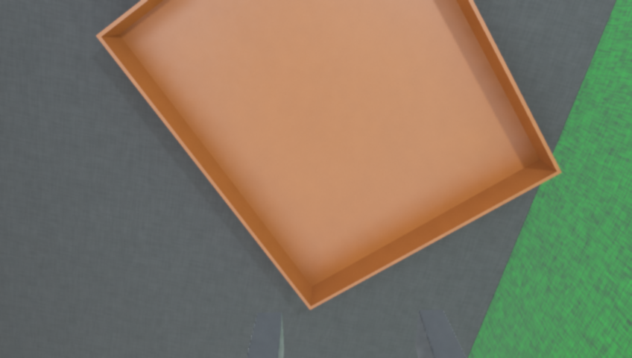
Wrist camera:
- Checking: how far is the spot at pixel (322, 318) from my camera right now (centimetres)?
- 46.8 centimetres
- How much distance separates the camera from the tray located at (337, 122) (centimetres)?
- 39.6 centimetres
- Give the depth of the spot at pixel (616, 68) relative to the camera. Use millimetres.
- 845 millimetres
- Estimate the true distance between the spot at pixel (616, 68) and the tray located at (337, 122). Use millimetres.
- 707 millimetres
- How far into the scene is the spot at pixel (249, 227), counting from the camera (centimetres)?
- 39.6 centimetres
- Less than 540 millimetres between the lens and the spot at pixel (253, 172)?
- yes
